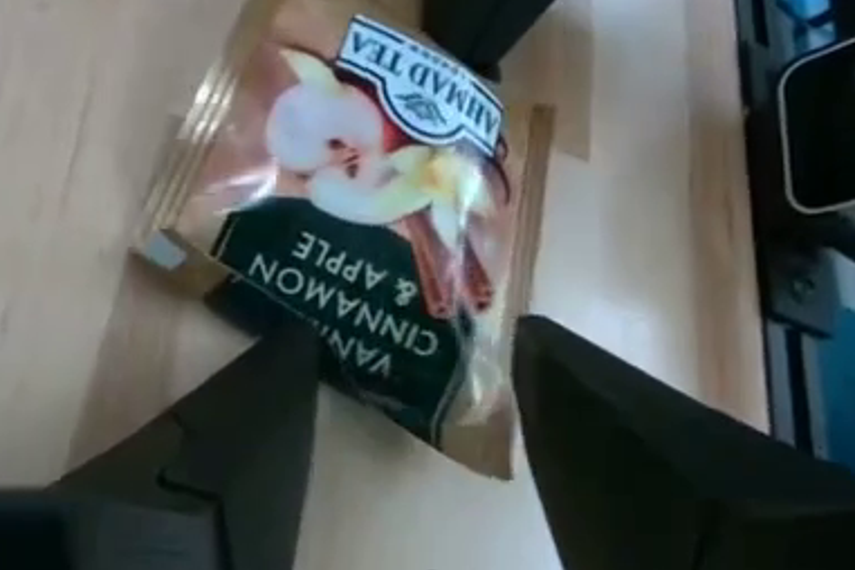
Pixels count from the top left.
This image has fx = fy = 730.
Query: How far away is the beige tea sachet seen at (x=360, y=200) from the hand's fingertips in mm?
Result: 25 millimetres
